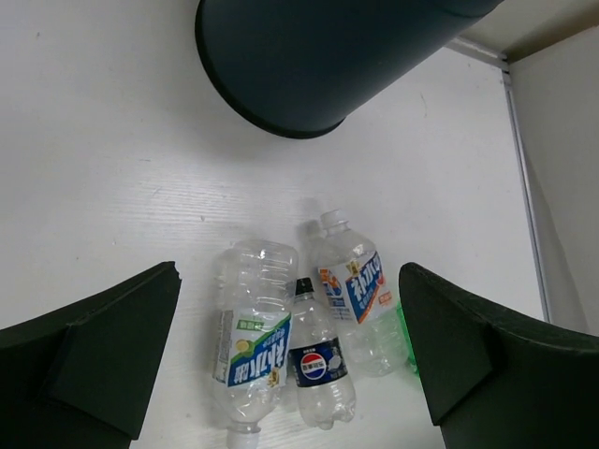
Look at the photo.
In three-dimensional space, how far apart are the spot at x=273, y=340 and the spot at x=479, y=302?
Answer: 0.272 m.
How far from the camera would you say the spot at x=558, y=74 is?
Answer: 0.753 m.
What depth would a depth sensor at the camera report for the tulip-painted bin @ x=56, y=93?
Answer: Not visible.
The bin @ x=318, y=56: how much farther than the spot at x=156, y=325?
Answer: 0.199 m.
